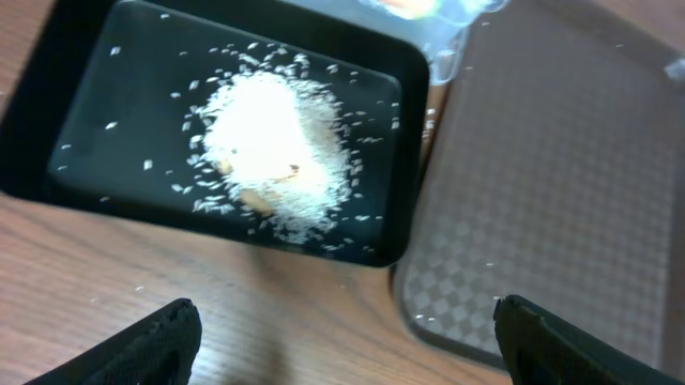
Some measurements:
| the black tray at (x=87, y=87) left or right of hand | left |
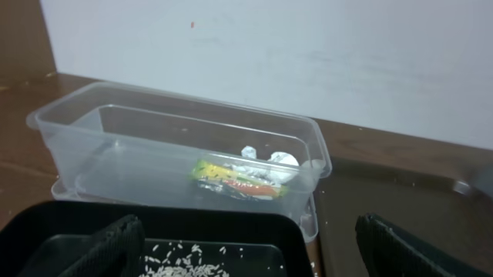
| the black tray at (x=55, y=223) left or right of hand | left |
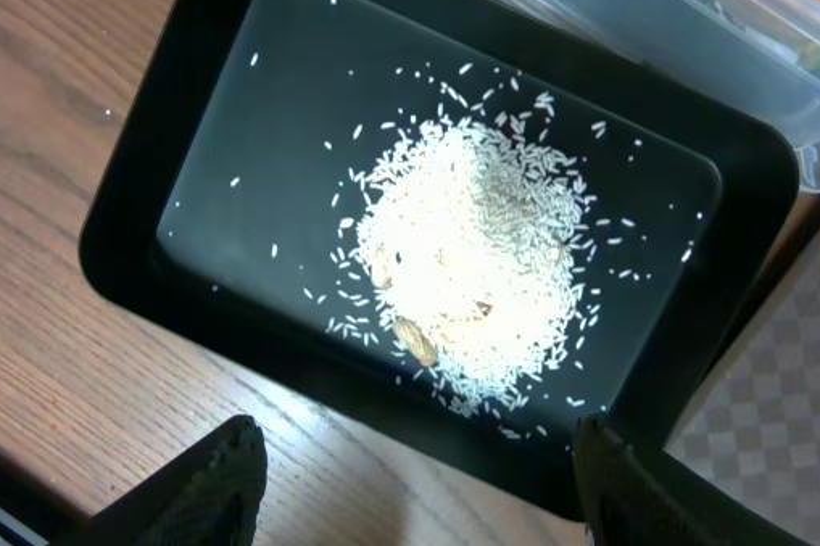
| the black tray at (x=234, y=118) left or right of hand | left |
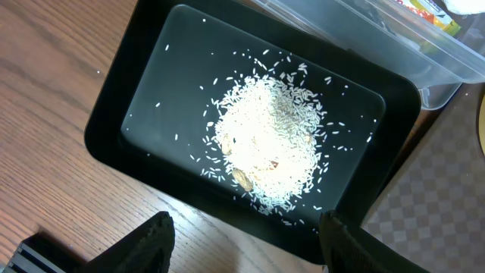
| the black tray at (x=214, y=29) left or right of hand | left |
